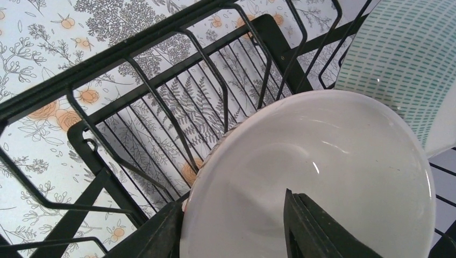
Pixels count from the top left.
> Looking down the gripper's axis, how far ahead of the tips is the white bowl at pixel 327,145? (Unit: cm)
3.7 cm or so.
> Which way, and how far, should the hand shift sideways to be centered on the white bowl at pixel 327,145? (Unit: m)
Looks like 0.049 m to the right.
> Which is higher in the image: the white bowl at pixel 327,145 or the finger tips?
The white bowl at pixel 327,145 is higher in the image.
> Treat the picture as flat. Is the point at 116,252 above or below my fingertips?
The point at 116,252 appears below the fingertips in the picture.
